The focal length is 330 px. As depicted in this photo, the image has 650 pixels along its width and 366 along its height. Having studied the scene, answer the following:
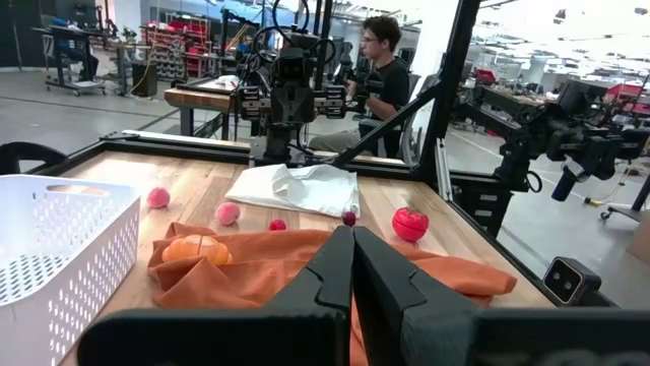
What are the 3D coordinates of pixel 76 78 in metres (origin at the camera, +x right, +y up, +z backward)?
(-3.493, 1.496, -4.538)

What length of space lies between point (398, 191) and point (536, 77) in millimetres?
4091

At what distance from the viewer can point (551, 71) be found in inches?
148.82

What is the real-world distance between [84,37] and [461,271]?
18.301ft

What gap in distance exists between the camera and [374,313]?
77 millimetres

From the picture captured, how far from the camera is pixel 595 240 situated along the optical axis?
2846 millimetres

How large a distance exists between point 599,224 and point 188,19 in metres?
5.353

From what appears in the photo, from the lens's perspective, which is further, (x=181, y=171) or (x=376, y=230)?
(x=181, y=171)

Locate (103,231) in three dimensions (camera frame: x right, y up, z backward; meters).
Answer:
(-0.192, -0.039, -0.279)

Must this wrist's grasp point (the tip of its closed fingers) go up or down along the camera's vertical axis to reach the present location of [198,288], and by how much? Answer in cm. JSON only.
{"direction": "down", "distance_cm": 7.6}

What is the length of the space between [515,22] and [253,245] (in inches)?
180.64

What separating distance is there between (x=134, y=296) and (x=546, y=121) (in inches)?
33.67

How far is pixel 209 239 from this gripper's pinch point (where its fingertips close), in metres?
0.311

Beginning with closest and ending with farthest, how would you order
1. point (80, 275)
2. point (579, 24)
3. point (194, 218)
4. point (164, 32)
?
point (80, 275) < point (194, 218) < point (579, 24) < point (164, 32)

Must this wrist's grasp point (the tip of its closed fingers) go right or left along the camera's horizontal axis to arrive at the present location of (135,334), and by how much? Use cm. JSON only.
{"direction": "left", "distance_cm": 3.0}

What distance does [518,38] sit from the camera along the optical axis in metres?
3.869

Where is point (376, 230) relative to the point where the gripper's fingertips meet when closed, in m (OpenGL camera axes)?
(0.074, -0.056, -0.453)

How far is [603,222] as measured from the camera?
10.750 feet

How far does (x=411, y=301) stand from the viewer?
0.061m

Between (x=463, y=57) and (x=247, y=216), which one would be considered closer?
(x=247, y=216)

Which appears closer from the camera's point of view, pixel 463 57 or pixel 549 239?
pixel 463 57

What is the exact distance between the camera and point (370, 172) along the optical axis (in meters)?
0.849

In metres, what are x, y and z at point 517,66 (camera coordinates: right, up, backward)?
(2.309, 1.447, -3.952)

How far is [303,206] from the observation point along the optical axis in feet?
1.914

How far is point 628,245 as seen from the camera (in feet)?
9.325

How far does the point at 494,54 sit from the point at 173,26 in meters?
4.197

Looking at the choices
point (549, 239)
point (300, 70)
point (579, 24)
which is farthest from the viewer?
point (579, 24)
